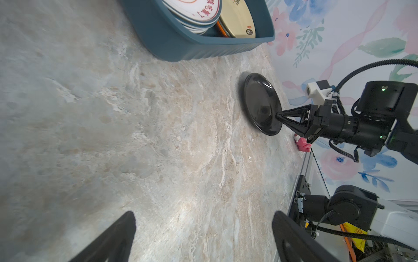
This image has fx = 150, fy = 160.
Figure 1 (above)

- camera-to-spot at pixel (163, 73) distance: 20.6 cm.
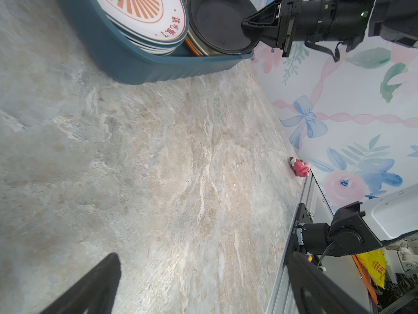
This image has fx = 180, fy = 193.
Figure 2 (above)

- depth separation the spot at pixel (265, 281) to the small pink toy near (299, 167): 22.1 cm.
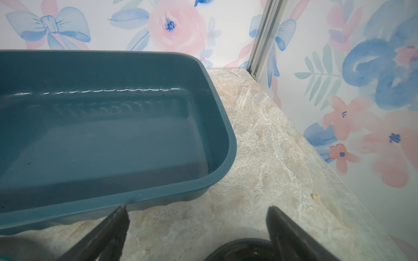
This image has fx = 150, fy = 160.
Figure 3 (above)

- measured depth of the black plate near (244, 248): 13.8 cm.
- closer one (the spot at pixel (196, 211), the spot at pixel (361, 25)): The spot at pixel (196, 211).
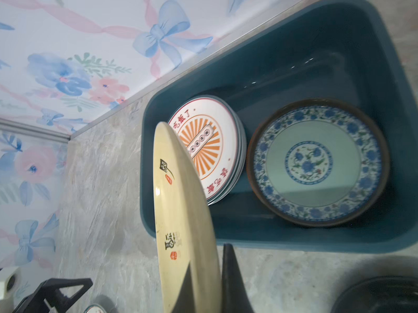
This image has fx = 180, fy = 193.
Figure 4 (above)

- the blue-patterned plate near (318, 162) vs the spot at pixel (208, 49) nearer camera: The blue-patterned plate near (318, 162).
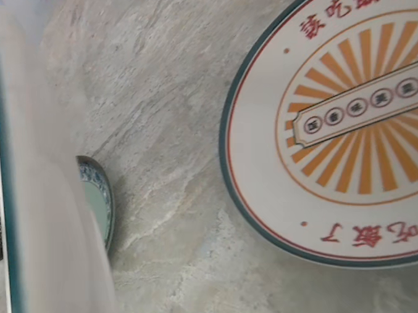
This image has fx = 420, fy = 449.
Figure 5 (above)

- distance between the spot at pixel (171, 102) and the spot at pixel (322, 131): 14.5 cm.
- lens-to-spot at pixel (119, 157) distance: 41.4 cm.
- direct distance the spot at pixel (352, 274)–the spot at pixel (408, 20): 14.7 cm.
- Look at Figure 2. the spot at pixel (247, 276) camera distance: 28.1 cm.
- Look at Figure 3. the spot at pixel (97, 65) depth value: 25.8 cm.
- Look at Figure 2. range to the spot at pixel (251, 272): 29.1 cm.
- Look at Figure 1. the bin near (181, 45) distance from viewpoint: 16.6 cm.
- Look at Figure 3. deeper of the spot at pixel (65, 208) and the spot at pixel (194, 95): The spot at pixel (194, 95).
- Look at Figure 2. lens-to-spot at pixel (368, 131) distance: 53.3 cm.
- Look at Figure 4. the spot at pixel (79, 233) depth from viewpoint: 56.2 cm.
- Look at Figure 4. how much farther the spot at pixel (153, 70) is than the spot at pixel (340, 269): 25.2 cm.
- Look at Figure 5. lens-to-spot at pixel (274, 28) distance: 33.6 cm.
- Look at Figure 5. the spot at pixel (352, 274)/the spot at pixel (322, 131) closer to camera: The spot at pixel (352, 274).
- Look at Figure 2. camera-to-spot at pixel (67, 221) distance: 15.3 cm.
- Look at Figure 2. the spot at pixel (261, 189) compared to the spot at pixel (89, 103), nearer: The spot at pixel (89, 103).
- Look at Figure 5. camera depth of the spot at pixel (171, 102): 39.6 cm.
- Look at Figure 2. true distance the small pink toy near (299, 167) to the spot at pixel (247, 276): 35.6 cm.
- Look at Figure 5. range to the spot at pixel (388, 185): 26.6 cm.
